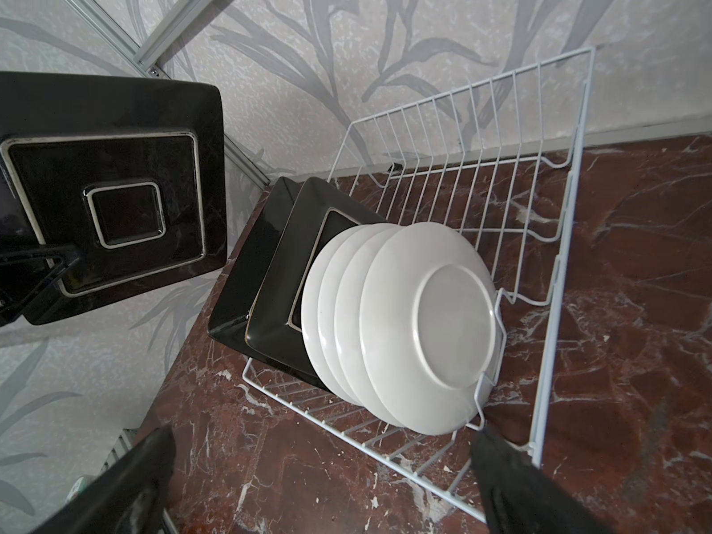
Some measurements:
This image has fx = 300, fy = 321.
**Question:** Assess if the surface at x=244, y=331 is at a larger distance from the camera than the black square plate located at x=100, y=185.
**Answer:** yes

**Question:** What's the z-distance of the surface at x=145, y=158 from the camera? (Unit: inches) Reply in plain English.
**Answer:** The surface at x=145, y=158 sits 9.9 in from the camera.

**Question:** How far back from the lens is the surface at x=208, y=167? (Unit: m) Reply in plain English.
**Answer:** Relative to the camera, the surface at x=208, y=167 sits at a depth of 0.296 m.

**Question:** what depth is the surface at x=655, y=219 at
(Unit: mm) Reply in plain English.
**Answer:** The surface at x=655, y=219 sits 367 mm from the camera.

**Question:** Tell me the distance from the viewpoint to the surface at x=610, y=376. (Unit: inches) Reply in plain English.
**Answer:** The camera sees the surface at x=610, y=376 at a depth of 12.7 in.

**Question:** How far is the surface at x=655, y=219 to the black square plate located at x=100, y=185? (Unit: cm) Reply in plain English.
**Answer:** The Euclidean distance from the surface at x=655, y=219 to the black square plate located at x=100, y=185 measures 55.5 cm.

